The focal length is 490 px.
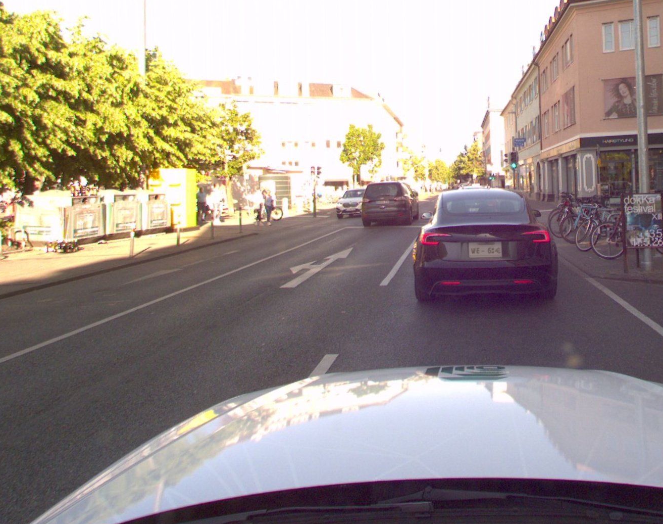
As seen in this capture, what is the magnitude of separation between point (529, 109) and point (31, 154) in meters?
36.3

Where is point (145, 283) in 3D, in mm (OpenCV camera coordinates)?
(-3092, 285, 9971)

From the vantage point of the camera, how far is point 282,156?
81926 mm

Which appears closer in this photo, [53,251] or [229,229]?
[53,251]

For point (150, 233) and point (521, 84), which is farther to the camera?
point (521, 84)

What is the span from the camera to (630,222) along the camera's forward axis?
699 centimetres

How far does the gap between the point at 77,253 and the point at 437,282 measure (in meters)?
12.3

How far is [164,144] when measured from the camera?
800 inches

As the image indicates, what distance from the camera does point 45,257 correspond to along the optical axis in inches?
579

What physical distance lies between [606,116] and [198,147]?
64.8ft

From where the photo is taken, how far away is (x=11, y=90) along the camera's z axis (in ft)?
49.4

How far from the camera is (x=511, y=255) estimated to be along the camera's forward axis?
17.4 ft

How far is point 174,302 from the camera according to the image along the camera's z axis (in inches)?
308

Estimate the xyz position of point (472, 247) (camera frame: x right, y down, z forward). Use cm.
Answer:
(162, -14, 549)

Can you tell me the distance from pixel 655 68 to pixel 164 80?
22.7 meters

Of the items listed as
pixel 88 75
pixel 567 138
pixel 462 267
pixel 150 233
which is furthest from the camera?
pixel 567 138

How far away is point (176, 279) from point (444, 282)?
244 inches

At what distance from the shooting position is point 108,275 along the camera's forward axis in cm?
1183

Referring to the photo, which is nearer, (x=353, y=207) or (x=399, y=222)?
(x=399, y=222)

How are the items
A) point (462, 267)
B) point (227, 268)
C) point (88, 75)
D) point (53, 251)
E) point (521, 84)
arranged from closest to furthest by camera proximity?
point (462, 267), point (227, 268), point (53, 251), point (88, 75), point (521, 84)

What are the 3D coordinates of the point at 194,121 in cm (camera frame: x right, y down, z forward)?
(-560, -603, 2248)

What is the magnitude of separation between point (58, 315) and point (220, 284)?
215 cm

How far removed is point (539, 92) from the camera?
3511cm
